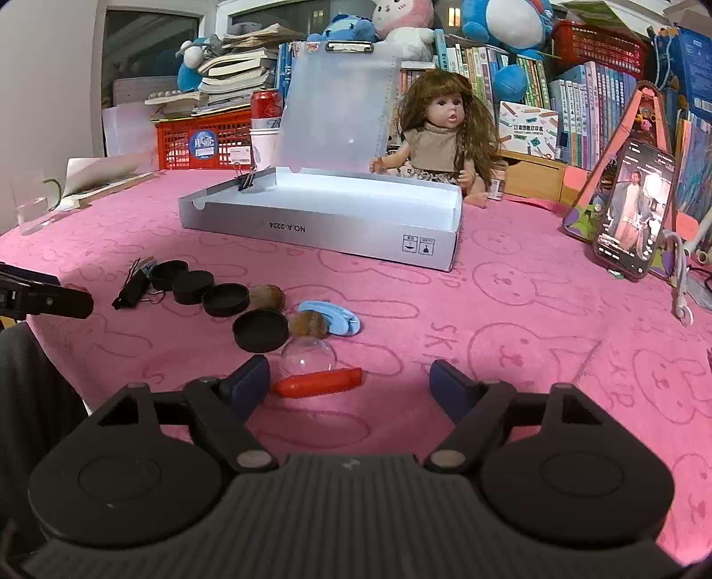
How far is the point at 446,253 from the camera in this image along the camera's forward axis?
268 mm

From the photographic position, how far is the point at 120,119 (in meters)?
0.634

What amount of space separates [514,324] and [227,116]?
73.7 cm

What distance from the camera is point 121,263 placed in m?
0.269

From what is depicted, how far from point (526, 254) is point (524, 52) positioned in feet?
1.715

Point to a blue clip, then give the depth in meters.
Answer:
[332,317], 0.192 meters

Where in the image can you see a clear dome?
[308,355]

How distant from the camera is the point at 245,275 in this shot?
25.8 cm

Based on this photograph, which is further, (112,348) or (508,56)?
(508,56)

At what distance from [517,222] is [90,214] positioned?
691mm

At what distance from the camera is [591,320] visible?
216mm

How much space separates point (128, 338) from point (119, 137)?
0.789m

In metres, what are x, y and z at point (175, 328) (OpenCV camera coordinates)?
(-0.116, 0.029, 0.193)

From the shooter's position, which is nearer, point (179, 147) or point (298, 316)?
point (298, 316)

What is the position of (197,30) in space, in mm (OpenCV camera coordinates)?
(-512, -833, 763)

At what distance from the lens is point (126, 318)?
0.197 meters

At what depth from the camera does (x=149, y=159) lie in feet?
2.494

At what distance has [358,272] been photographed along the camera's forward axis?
27.0 cm

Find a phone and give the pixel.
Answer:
(634, 209)

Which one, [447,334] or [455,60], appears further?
[455,60]

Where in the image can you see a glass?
(31, 207)
